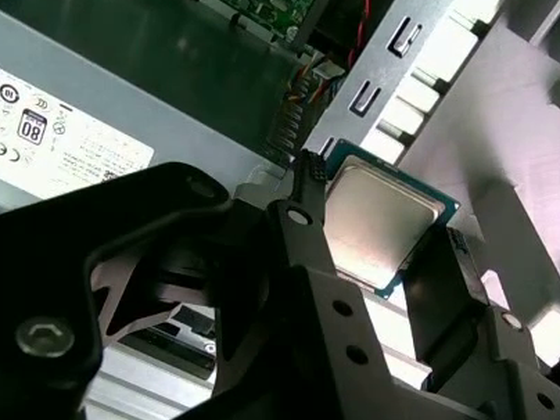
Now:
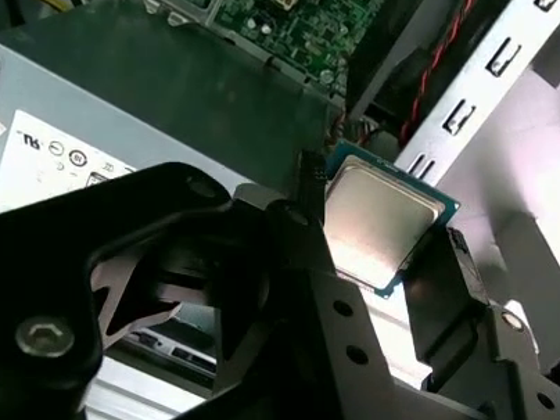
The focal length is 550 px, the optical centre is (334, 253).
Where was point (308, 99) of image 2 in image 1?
[275, 58]
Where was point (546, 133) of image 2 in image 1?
[524, 95]
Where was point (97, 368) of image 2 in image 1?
on the gripper
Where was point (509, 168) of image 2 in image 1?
[485, 132]
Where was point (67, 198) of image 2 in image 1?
on the gripper
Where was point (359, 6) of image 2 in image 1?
out of view
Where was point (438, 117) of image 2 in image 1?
[382, 38]
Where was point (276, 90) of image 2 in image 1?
[238, 45]
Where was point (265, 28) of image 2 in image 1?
out of view
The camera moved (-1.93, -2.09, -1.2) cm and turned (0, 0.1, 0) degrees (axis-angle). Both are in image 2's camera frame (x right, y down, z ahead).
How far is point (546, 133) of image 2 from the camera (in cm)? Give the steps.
Match in image 1: (524, 95)
Lens distortion: small
Corrected for the turn = (524, 95) rotated by (0, -0.1, 0) degrees = (523, 95)
Shift in y = 95 - 133 = -38 px
Pixels from centre = 95 - 253 = -158 px
Depth = (focal length * move down - pixels from centre * move ahead) / shift = (550 * (-2.09) - (-158) * (-1.2)) / (-38) = (-1149.5 - 189.6) / (-38) = -1339.1 / (-38) = 35.2 cm
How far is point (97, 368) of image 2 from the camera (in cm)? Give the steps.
Match in image 1: it moves with the camera, so can't triangulate
Depth ~ 6.7 cm
